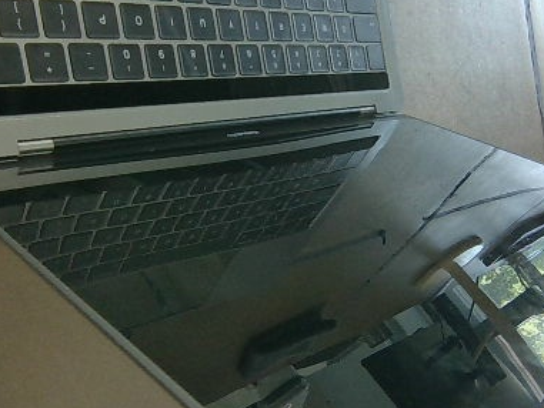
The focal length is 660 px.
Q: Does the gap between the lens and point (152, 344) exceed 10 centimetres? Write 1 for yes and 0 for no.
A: 1
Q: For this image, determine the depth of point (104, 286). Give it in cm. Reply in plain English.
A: Point (104, 286) lies at roughly 18.7 centimetres from the camera.
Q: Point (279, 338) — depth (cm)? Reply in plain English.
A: From the viewpoint of this photo, point (279, 338) is 17.5 centimetres away.
